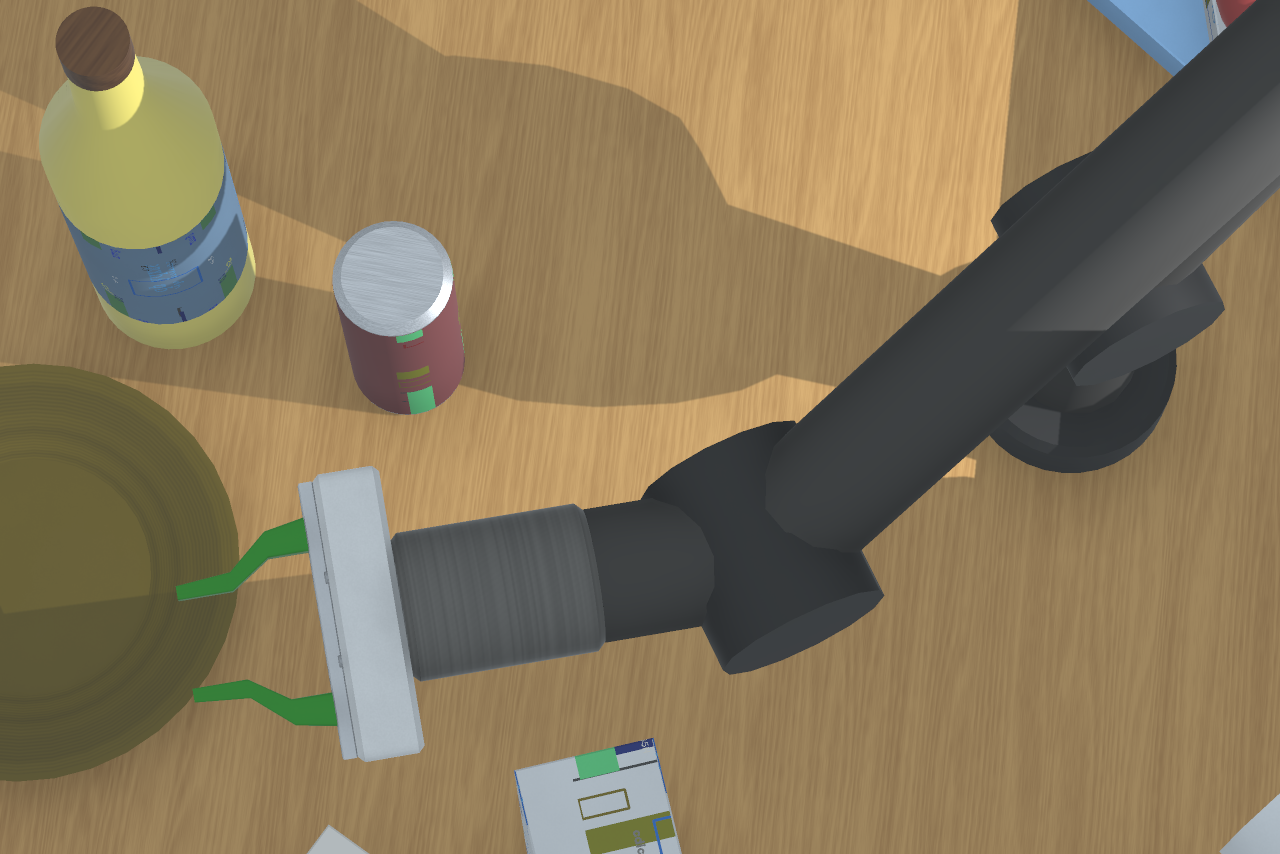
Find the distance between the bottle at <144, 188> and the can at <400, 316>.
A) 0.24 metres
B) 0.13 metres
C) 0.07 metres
B
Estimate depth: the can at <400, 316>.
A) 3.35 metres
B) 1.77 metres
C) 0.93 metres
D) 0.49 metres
B
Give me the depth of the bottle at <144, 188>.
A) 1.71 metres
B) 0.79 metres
A
